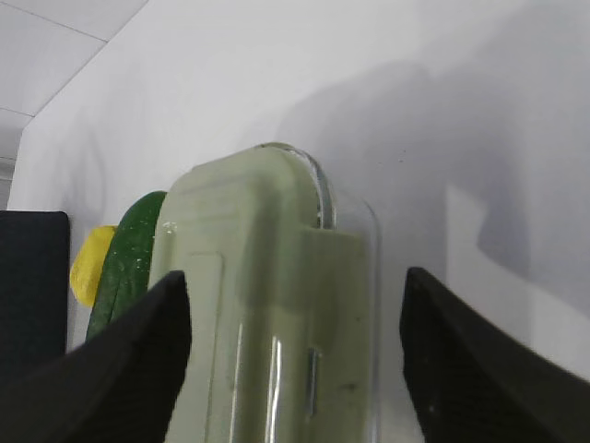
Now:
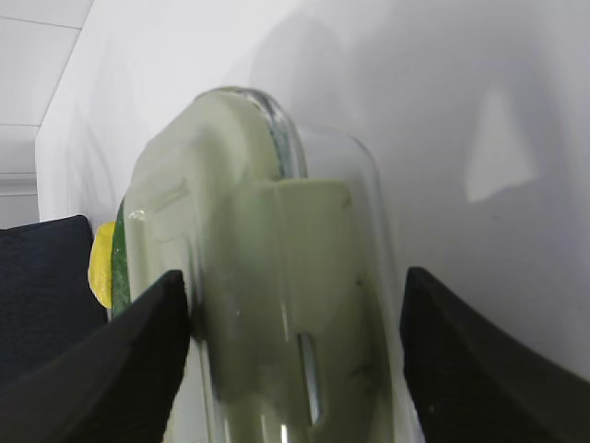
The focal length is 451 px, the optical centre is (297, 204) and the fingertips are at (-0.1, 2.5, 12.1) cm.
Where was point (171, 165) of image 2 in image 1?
[219, 194]
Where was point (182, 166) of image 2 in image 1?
[232, 198]
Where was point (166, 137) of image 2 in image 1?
[217, 169]
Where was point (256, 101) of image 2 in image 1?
[309, 163]
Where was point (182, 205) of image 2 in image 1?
[224, 229]
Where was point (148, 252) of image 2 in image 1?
[174, 261]
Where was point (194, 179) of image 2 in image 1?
[244, 211]
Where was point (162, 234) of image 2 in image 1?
[194, 249]
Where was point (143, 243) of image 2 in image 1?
[170, 253]
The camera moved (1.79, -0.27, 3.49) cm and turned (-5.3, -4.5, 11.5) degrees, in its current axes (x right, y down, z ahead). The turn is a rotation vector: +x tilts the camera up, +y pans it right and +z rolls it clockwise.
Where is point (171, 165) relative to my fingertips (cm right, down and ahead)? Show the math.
Match in image 1: (219, 194)
Lens distortion: small
Without the rotation = (219, 194) rotated by (5.3, 4.5, -11.5) degrees = (250, 165)
Disparity in x = 250 - 171 = 79 px
Pixels from centre = 250 - 297 = -47 px
Depth = (focal length * move right - pixels from centre * move ahead) / disparity = (451 * 1.79 - (-47) * 3.49) / 79 = (807.29 - (-164.03)) / 79 = 971.32 / 79 = 12.3 cm
Right of the camera = (x - centre x) * depth / focal length = (171 - 297) * 12.3 / 451 = -3.4 cm
Down from the camera = (y - centre y) * depth / focal length = (165 - 204) * 12.3 / 451 = -1.1 cm
From the fingertips = (right, down, depth) - fingertips = (-3.4, -1.1, 12.3) - (-0.1, 2.5, 12.1) = (-3.3, -3.6, 0.2) cm
Between the fingers? no
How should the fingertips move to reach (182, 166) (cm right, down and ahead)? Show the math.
Match in image 1: (232, 198)
Lens distortion: small
Without the rotation = (232, 198) rotated by (5.3, 4.5, -11.5) degrees = (263, 166)
Disparity in x = 263 - 182 = 81 px
Pixels from centre = 263 - 297 = -34 px
Depth = (focal length * move right - pixels from centre * move ahead) / disparity = (451 * 1.79 - (-34) * 3.49) / 81 = (807.29 - (-118.66)) / 81 = 925.95 / 81 = 11.4 cm
Right of the camera = (x - centre x) * depth / focal length = (182 - 297) * 11.4 / 451 = -2.9 cm
Down from the camera = (y - centre y) * depth / focal length = (166 - 204) * 11.4 / 451 = -1.0 cm
From the fingertips = (right, down, depth) - fingertips = (-2.9, -1.0, 11.4) - (-0.1, 2.5, 12.1) = (-2.8, -3.5, -0.7) cm
Between the fingers? no
